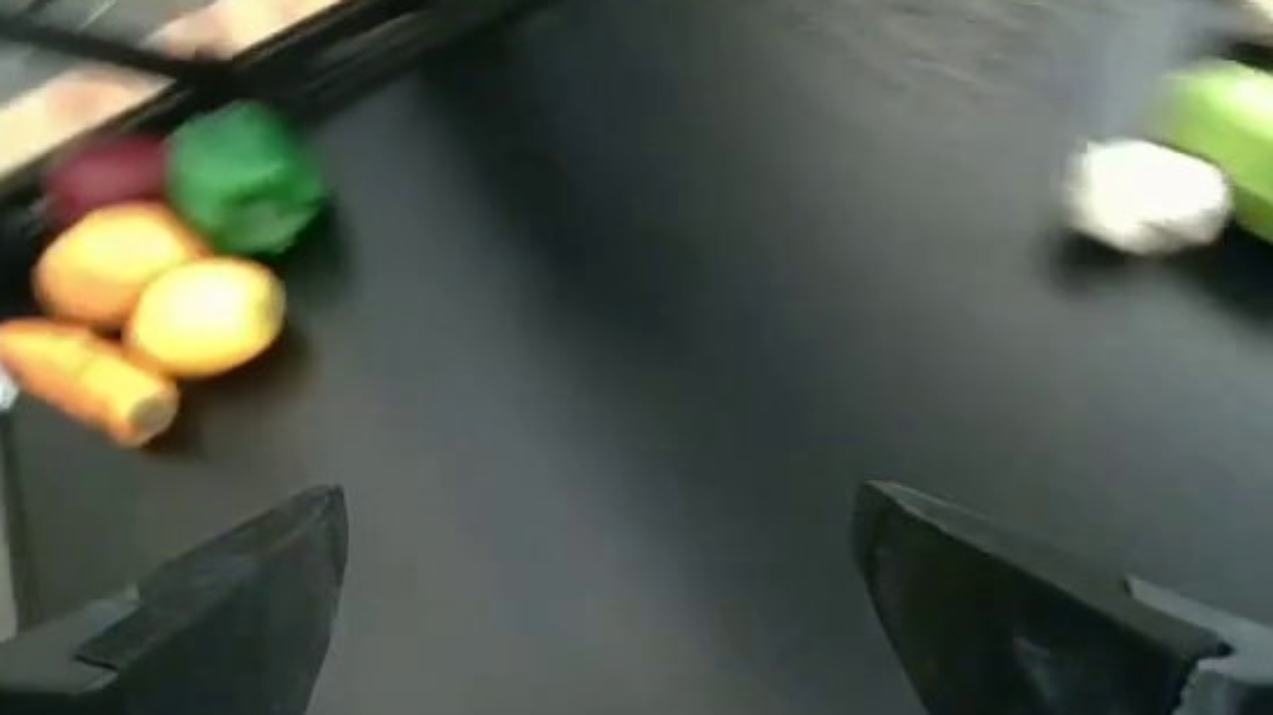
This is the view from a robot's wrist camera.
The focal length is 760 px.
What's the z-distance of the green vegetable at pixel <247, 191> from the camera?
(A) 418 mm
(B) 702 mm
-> A
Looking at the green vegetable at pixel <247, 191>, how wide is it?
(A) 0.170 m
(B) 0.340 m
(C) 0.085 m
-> C
